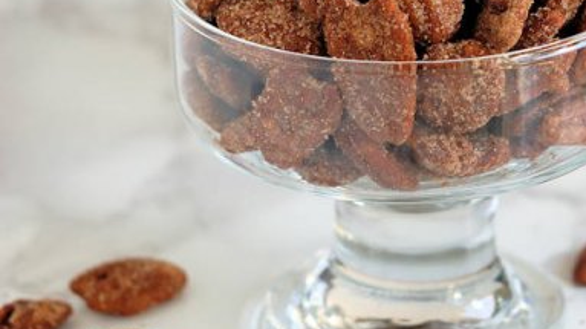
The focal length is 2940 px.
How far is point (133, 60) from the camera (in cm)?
79.1
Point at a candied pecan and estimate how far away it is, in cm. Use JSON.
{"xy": [377, 81], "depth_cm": 59.8}
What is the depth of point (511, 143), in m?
0.611
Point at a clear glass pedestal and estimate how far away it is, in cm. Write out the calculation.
Location: (413, 302)
Edge pixels: (263, 308), (560, 296)
Span in the image = sqrt((560 - 263)**2 + (308 - 296)**2) = 297 px
Actual span ~ 6.6 cm
Depth = focal length * actual span / span in the image = 2940 * 6.6 / 297 = 65.3 cm
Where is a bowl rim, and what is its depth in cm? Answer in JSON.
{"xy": [374, 65], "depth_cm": 59.7}
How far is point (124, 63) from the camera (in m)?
0.789
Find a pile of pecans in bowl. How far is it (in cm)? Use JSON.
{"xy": [410, 5], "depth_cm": 60.2}
